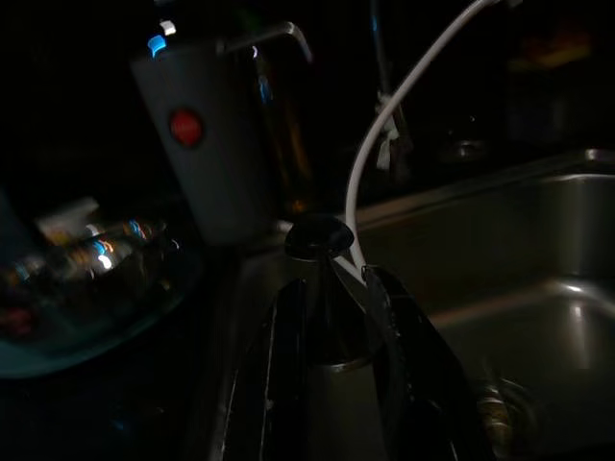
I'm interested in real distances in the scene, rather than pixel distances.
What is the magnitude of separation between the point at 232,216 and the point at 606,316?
47.2cm

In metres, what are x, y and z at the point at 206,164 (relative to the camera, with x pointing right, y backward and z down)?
(-0.122, -0.457, -0.067)

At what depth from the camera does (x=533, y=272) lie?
530mm

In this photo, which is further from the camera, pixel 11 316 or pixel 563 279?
pixel 563 279

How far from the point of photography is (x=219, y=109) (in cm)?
45.2

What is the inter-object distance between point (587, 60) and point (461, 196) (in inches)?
10.63

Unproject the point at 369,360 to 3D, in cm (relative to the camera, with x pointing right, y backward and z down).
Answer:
(1.5, -9.5, 3.4)

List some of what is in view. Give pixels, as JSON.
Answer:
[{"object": "round black cap", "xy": [320, 237]}]

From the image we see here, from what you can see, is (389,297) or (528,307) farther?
(528,307)

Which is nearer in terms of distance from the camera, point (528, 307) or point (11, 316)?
point (11, 316)

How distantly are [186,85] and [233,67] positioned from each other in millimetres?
67

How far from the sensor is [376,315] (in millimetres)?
91

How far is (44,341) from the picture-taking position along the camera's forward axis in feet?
1.016

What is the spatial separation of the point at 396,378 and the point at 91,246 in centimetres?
39.6

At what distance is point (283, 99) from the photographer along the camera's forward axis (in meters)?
0.536

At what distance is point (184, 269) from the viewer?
42.9cm

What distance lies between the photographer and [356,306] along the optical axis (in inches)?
4.21

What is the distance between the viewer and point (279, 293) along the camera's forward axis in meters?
0.097
